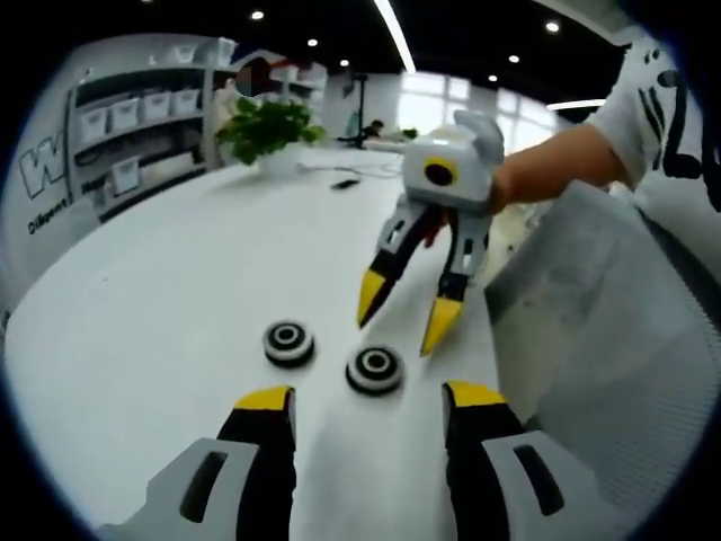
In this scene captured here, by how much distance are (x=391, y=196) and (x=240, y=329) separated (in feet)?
1.686

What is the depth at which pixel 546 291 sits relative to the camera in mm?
214

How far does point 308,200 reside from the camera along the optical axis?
546mm

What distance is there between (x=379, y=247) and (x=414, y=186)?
0.209 feet

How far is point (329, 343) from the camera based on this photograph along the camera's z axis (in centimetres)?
20.8

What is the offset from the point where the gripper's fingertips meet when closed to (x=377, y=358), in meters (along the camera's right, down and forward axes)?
(0.005, 0.004, 0.061)

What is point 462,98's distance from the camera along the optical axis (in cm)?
347.0

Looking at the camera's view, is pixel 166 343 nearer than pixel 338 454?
No

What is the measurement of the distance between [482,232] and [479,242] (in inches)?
0.41

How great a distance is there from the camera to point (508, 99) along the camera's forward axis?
3183mm

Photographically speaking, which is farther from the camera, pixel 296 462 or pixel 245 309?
pixel 245 309

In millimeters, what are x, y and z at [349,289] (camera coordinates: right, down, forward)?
(-19, 13, 274)

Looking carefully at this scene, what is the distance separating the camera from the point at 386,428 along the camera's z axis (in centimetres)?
14.5

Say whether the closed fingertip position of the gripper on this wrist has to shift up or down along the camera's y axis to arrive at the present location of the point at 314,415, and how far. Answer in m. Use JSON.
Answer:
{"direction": "down", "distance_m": 0.041}

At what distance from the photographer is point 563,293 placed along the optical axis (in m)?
0.189

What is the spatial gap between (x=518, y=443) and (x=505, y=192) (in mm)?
238

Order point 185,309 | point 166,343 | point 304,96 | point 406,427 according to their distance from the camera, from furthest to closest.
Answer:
point 304,96
point 185,309
point 166,343
point 406,427

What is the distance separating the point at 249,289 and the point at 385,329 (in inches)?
6.48

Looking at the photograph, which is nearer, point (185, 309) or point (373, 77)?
point (185, 309)

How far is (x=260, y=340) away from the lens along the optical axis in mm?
201

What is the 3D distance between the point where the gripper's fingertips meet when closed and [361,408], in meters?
0.058

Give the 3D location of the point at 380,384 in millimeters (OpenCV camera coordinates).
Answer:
(10, 77, 159)

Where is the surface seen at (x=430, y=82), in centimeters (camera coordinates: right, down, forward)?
(126.8, -384.8, 344.8)

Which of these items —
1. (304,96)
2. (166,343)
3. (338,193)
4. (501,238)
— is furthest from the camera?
(304,96)

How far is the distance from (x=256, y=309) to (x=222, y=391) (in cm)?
10.1

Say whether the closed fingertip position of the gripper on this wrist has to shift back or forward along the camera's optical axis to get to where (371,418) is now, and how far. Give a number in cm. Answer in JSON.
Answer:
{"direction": "forward", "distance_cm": 3.6}

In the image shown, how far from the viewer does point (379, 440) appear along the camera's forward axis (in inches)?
5.44
